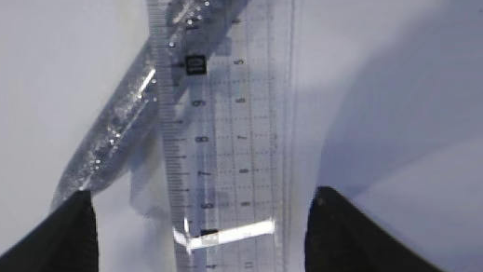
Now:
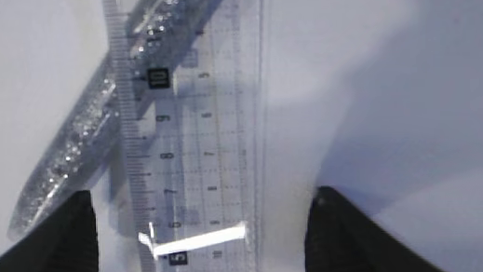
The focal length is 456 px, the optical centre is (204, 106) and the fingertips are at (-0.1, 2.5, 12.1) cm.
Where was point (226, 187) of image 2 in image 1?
[257, 170]
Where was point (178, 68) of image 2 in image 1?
[214, 56]
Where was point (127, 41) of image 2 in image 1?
[166, 29]
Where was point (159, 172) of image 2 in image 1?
[194, 155]
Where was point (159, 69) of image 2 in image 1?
[196, 56]
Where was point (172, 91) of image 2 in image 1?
[208, 77]
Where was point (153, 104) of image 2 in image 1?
[189, 90]
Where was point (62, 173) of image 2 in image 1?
[103, 155]
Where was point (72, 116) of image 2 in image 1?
[112, 101]
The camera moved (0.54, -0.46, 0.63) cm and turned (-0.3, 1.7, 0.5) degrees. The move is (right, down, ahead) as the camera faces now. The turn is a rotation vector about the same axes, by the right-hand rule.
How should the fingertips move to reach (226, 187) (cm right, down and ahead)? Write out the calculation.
Same point in image 1: (257, 170)
Lens distortion: small
With the camera's turn undone = (257, 170) rotated by (0.3, -1.7, -0.5) degrees = (244, 167)
Parallax in y = 167 - 187 = -20 px
Pixels from centre = 167 - 106 = 61 px
Depth = (focal length · move down - pixels from centre · move ahead) / parallax = (456 · (-0.46) - 61 · 0.63) / (-20) = (-209.76 - 38.43) / (-20) = -248.19 / (-20) = 12.4 cm
Right of the camera = (x - centre x) · depth / focal length = (226 - 204) · 12.4 / 456 = 0.6 cm
Down from the camera = (y - centre y) · depth / focal length = (187 - 106) · 12.4 / 456 = 2.2 cm
Offset = (right, down, depth) - fingertips = (0.6, 2.2, 12.4) - (-0.1, 2.5, 12.1) = (0.7, -0.3, 0.3) cm
Between the fingers? yes
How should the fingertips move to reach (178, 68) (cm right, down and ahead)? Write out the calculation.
Same point in image 1: (214, 56)
Lens distortion: small
With the camera's turn undone = (214, 56) rotated by (0.3, -1.7, -0.5) degrees = (200, 54)
Parallax in x = 200 - 178 = 22 px
Pixels from centre = 200 - 204 = -4 px
Depth = (focal length · move right - pixels from centre · move ahead) / parallax = (456 · 0.54 - (-4) · 0.63) / 22 = (246.24 - (-2.52)) / 22 = 248.76 / 22 = 11.3 cm
Right of the camera = (x - centre x) · depth / focal length = (178 - 204) · 11.3 / 456 = -0.6 cm
Down from the camera = (y - centre y) · depth / focal length = (68 - 106) · 11.3 / 456 = -0.9 cm
Offset = (right, down, depth) - fingertips = (-0.6, -0.9, 11.3) - (-0.1, 2.5, 12.1) = (-0.5, -3.4, -0.8) cm
Between the fingers? no
